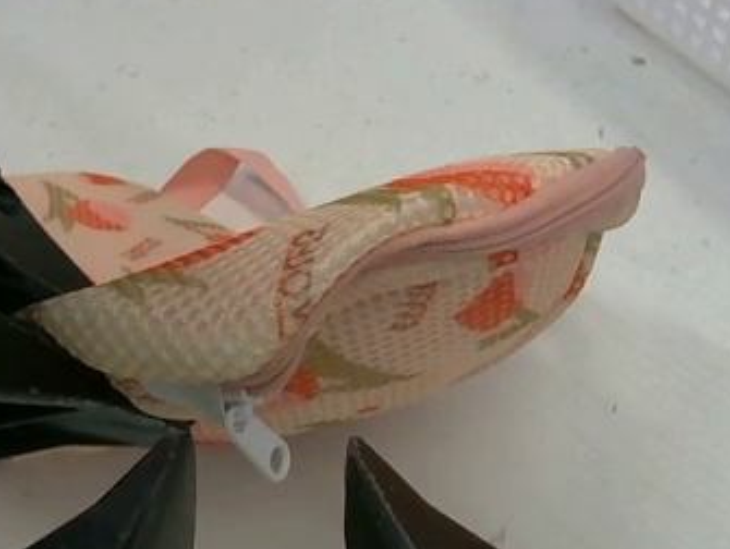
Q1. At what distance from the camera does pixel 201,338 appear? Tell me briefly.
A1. Somewhere near 14.3 centimeters.

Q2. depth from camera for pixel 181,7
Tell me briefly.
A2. 43.3 centimeters or so.

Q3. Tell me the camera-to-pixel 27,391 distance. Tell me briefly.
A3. Somewhere near 14.8 centimeters.

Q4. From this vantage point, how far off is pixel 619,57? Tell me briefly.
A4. That's 40.9 centimeters.

